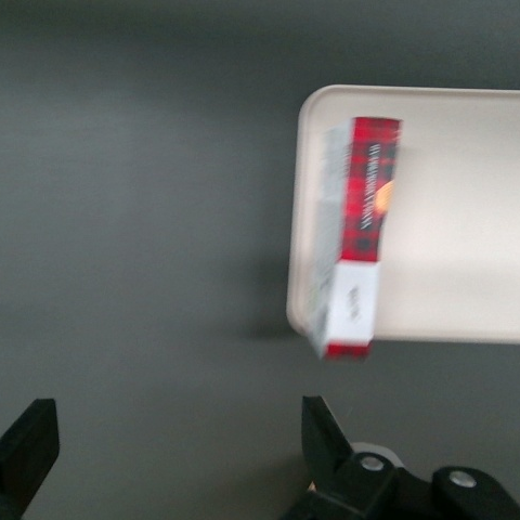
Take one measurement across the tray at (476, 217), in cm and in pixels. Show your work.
Real size: about 26.5 cm
Edges: (418, 338), (426, 89)
Apparent size = sqrt((426 - 418)^2 + (338 - 89)^2) = 249 px
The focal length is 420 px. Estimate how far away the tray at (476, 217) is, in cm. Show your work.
Depth = focal length * real size / apparent size = 420 * 26.5 / 249 = 44.7 cm
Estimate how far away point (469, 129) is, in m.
0.43
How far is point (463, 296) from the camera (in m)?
0.46
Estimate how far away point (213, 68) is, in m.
0.42
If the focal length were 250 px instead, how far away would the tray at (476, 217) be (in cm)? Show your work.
Depth = focal length * real size / apparent size = 250 * 26.5 / 249 = 26.6 cm
